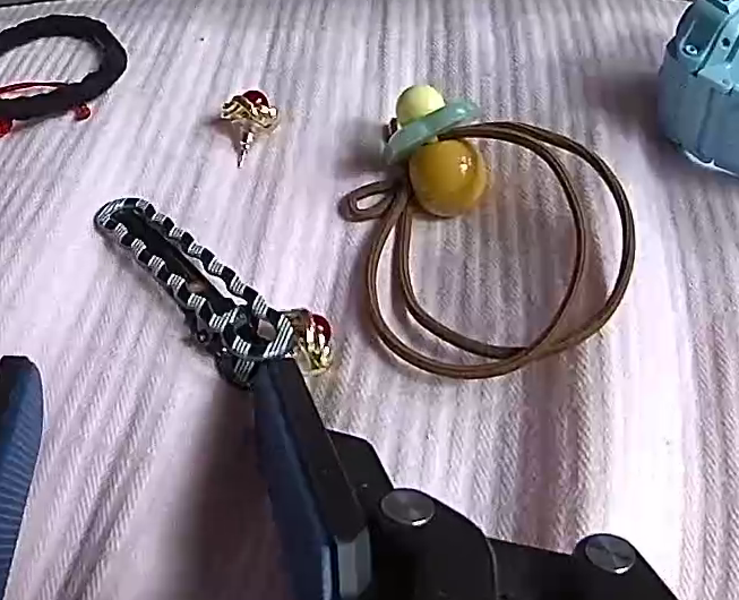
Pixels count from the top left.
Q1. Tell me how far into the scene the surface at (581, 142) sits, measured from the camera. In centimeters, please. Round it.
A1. 16 centimeters

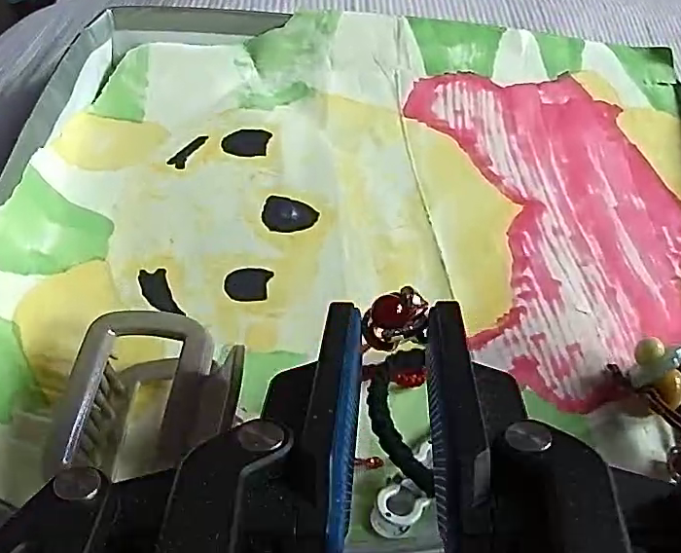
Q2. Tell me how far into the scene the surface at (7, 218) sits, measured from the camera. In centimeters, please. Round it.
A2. 18 centimeters

